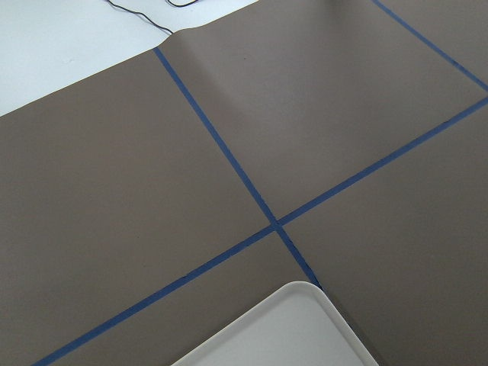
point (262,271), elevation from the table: 0 mm
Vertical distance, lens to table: 440 mm
